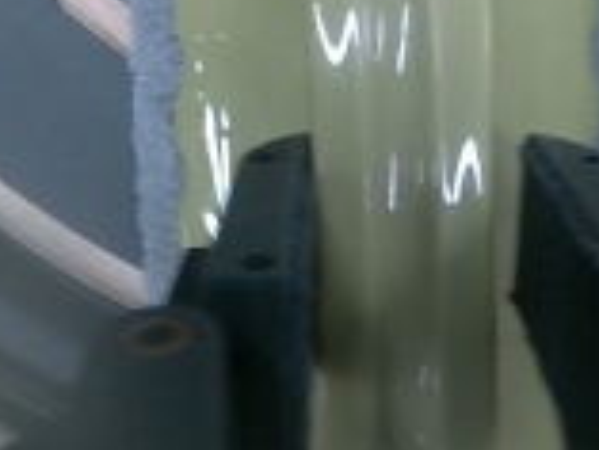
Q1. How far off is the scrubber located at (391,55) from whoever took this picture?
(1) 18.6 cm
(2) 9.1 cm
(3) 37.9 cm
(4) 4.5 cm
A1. 2

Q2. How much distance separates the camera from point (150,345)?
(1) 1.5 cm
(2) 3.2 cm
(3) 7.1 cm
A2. 3

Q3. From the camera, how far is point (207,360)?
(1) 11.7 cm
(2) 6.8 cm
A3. 2

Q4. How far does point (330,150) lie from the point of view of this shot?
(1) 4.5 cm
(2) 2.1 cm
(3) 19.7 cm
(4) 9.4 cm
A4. 4

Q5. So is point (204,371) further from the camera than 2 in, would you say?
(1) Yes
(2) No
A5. 1

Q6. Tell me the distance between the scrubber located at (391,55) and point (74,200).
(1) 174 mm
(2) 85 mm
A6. 2

